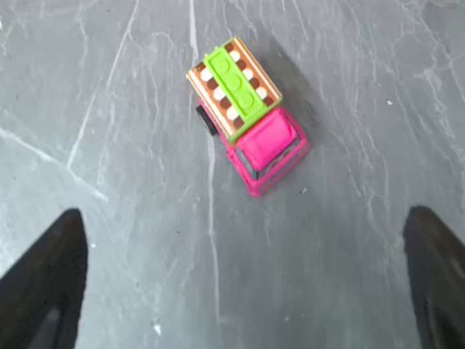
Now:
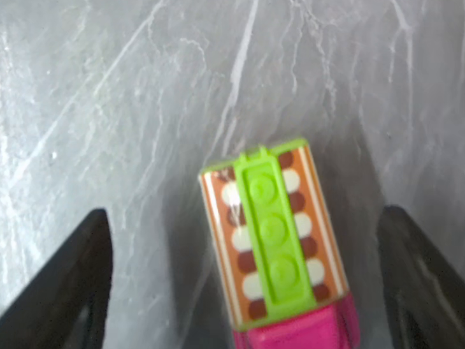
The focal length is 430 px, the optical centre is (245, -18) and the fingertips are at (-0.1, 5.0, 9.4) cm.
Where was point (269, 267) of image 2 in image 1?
[237, 100]
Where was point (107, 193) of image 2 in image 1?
[135, 140]
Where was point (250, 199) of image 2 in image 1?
[216, 73]
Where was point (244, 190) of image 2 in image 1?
[212, 69]
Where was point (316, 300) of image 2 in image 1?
[267, 106]
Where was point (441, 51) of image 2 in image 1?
out of view
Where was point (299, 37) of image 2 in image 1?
[223, 6]
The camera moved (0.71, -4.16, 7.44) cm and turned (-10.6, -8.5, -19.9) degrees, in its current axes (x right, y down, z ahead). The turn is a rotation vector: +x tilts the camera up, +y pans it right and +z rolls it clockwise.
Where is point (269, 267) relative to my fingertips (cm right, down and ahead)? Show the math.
Same point in image 1: (237, 100)
Lens distortion: small
With the camera's turn undone = (237, 100) rotated by (10.6, 8.5, 19.9) degrees = (274, 21)
Parallax in y = 21 - 267 = -246 px
Pixels from centre = 21 - (-18) = 39 px
Depth = (focal length * move down - pixels from centre * move ahead) / parallax = (430 * (-4.16) - 39 * 7.44) / (-246) = (-1788.8 - 290.16) / (-246) = -2078.96 / (-246) = 8.5 cm
Right of the camera ~ 0.5 cm
Down from the camera ~ 5.2 cm
From the fingertips = (right, down, depth) - fingertips = (0.5, 5.2, 8.5) - (-0.1, 5.0, 9.4) = (0.6, 0.2, -0.9) cm
If I closed now, would that point be between the fingertips? yes
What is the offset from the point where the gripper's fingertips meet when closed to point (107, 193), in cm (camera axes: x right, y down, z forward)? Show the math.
Same point in image 1: (135, 140)
Lens distortion: small
With the camera's turn undone = (135, 140) rotated by (10.6, 8.5, 19.9) degrees = (173, 20)
Parallax in y = 20 - 193 = -173 px
Pixels from centre = 20 - (-18) = 38 px
Depth = (focal length * move down - pixels from centre * move ahead) / parallax = (430 * (-4.16) - 38 * 7.44) / (-173) = (-1788.8 - 282.72) / (-173) = -2071.52 / (-173) = 12.0 cm
Right of the camera ~ -3.8 cm
Down from the camera ~ 5.5 cm
From the fingertips = (right, down, depth) - fingertips = (-3.8, 5.5, 12.0) - (-0.1, 5.0, 9.4) = (-3.7, 0.5, 2.6) cm
If I closed now, would that point be between the fingertips? no
